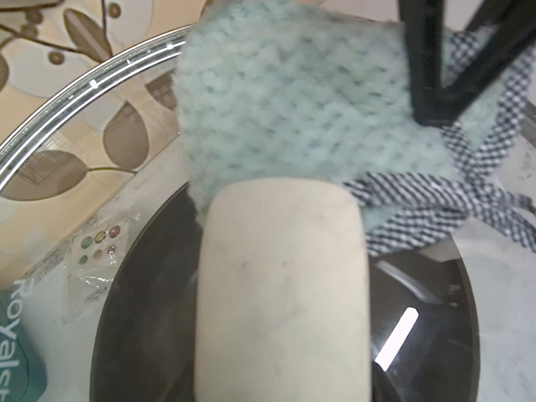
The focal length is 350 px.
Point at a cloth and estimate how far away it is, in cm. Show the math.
Location: (292, 76)
Edge pixels: (177, 98), (503, 160)
Span in the image = √((503 − 177)² + (160 − 98)²) = 332 px
Physical span ≈ 12.6 cm
Distance from the camera = focal length × physical span ÷ span in the image = 350 × 12.6 ÷ 332 = 13.3 cm
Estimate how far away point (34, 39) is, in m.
0.406
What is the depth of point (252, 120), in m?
0.125
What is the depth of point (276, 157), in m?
0.123
